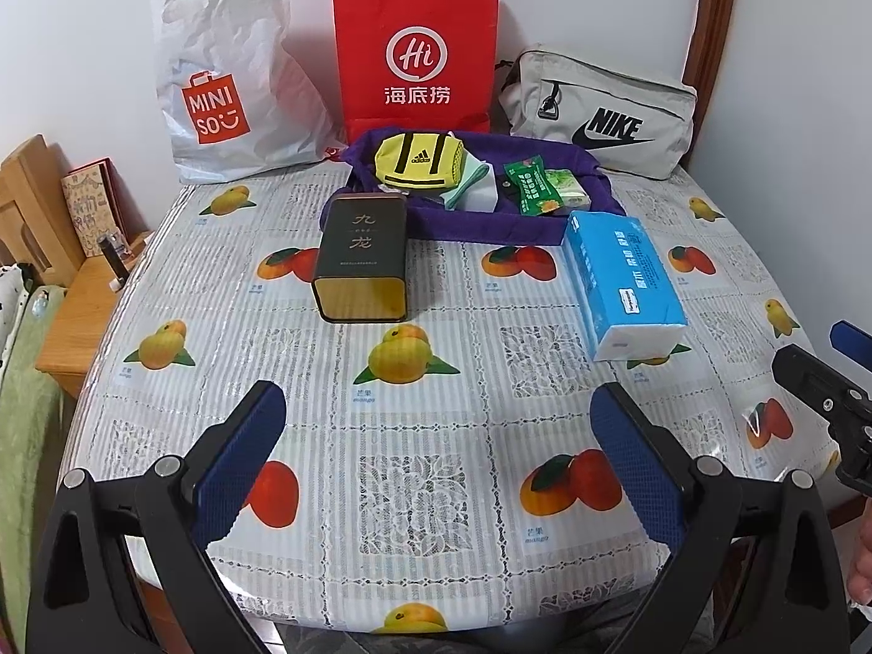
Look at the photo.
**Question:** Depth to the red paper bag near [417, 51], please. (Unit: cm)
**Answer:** 46.6cm or so.

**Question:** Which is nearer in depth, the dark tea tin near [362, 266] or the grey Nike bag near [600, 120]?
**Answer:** That would be the dark tea tin.

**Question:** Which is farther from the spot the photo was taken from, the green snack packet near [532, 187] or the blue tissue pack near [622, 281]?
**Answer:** Probably the green snack packet.

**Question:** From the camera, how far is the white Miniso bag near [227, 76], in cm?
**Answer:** That's 37.0cm.

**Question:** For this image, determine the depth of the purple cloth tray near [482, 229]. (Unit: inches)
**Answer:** Around 16.5in.

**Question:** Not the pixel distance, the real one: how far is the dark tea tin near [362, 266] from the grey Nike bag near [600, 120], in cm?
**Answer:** Looks like 45.0cm.

